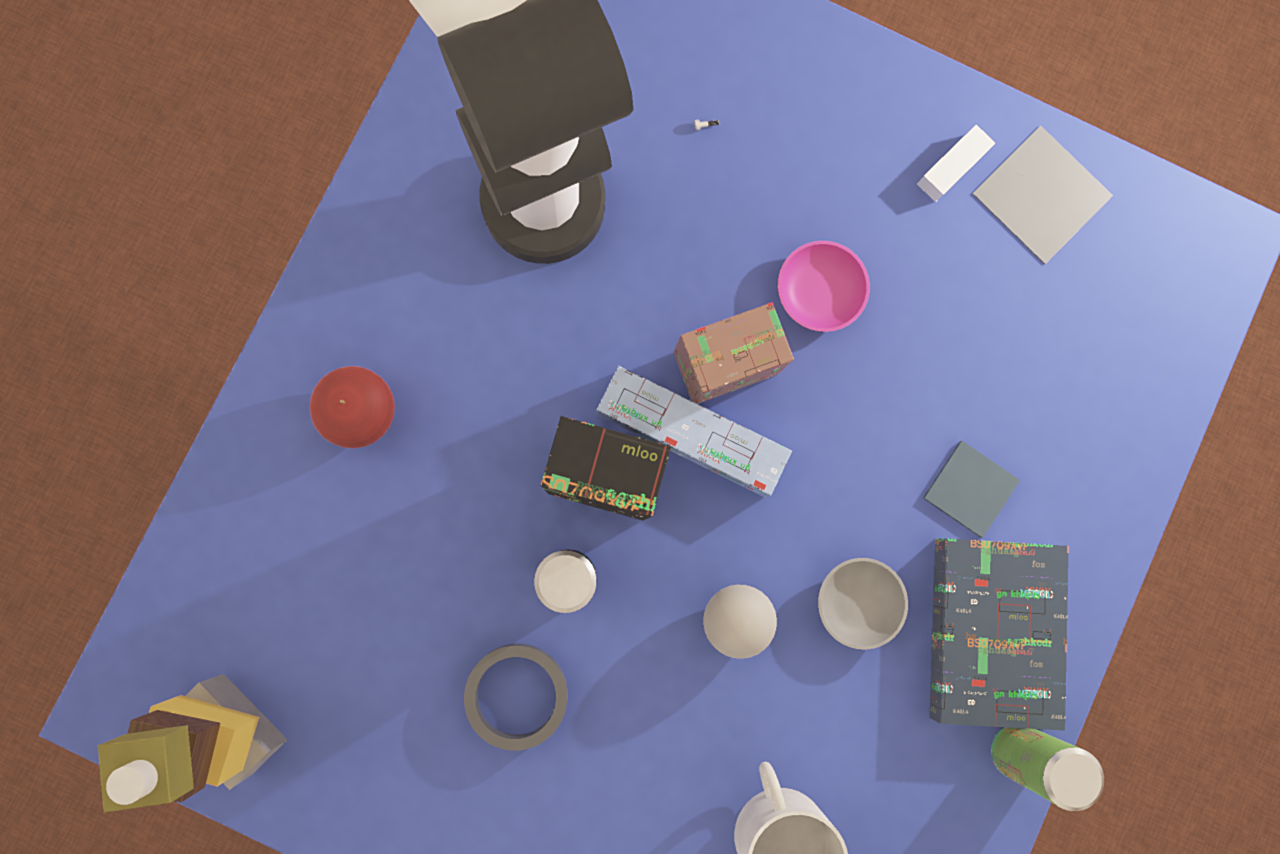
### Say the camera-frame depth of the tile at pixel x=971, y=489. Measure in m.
1.093

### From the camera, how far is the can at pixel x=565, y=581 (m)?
0.942

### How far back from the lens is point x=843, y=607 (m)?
1.079

